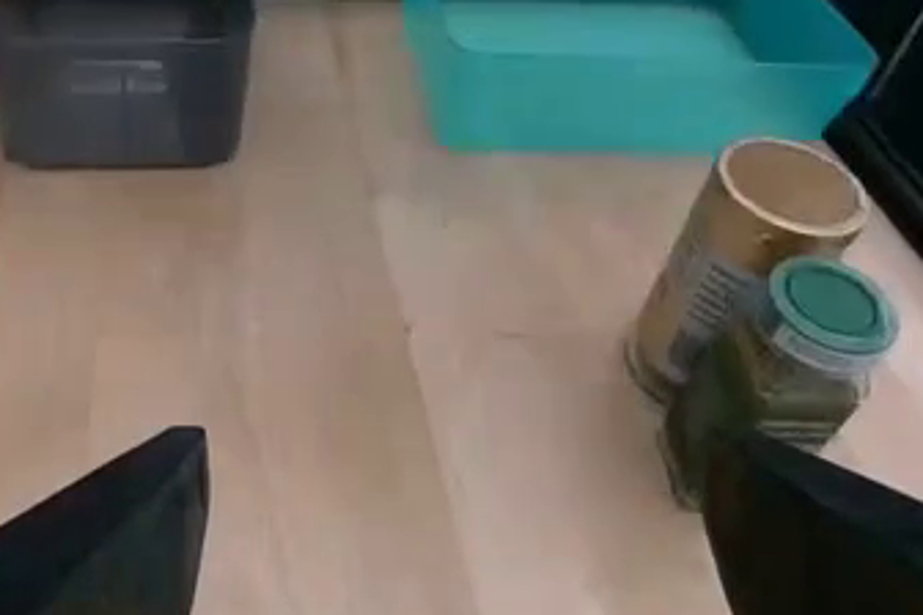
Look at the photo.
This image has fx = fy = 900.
Query: If you stood behind the camera looking the way it points, which hand would be on the side of the green-lidded spice jar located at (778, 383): right or left?
Result: Right.
Query: If this image were displayed normally, would the green lid show up on the left or right half?
Result: Right.
Query: Which way should the gripper move sideways to bump into the green lid, left or right, from the camera's view?
Result: Right.
Query: To push the green-lidded spice jar aside, should the gripper travel along the left or right part of the frame?
Result: Right.
